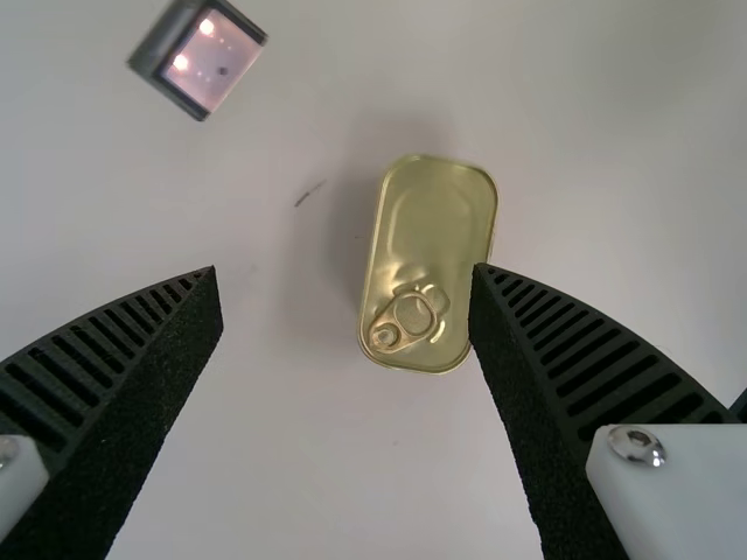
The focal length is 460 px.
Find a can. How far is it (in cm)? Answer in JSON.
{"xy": [437, 210], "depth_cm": 21.0}
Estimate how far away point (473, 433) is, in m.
0.28
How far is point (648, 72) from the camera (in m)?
0.27
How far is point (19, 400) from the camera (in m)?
0.08
